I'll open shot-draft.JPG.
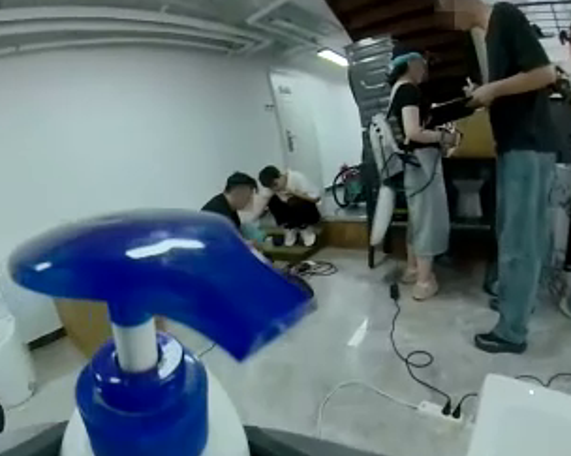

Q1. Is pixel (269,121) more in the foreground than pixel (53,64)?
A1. no

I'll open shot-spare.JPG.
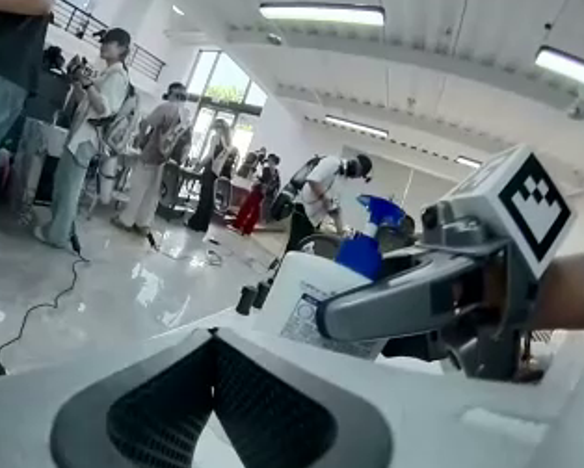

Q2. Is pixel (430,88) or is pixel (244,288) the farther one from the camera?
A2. My answer is pixel (430,88).

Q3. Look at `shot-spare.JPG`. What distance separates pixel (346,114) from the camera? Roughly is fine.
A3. It's roughly 4.7 m from the lens.

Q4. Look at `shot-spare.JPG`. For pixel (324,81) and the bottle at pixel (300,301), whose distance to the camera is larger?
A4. I think pixel (324,81).

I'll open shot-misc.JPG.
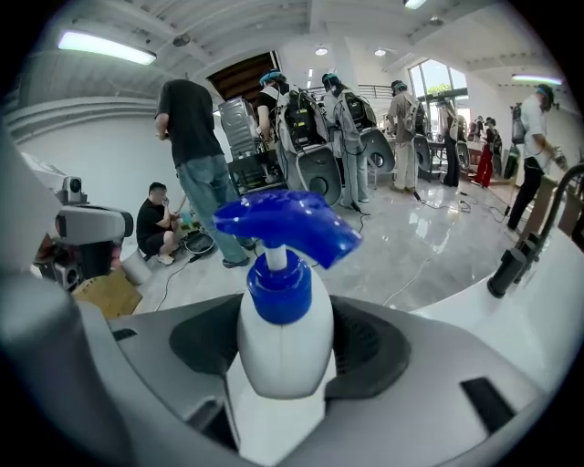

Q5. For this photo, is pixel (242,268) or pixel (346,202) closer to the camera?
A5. Pixel (242,268) is in front.

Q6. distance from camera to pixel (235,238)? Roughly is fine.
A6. About 1.1 m.

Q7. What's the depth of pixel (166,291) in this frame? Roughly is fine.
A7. Depth: 1.1 m.

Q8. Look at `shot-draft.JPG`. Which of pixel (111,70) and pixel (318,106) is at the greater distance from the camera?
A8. It would be pixel (318,106).

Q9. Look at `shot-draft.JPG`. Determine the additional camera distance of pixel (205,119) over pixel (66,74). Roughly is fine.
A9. Estimated 1.3 m.

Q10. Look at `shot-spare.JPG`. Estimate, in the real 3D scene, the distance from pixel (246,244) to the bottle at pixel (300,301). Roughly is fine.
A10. Close to 4.0 m.

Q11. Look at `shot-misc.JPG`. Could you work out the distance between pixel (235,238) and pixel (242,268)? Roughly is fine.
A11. That's roughly 0.3 m.

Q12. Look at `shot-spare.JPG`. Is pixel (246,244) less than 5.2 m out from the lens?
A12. yes

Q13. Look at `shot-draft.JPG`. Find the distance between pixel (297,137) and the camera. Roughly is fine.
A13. Its depth is about 4.9 m.

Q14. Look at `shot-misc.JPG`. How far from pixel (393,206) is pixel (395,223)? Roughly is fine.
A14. ~0.4 m

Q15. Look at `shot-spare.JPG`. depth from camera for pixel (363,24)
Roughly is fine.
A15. 2.5 m or so.

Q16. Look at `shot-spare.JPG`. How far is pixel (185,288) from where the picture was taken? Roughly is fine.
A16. Around 2.0 m.

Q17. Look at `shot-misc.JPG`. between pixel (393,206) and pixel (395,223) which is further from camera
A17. Pixel (393,206).

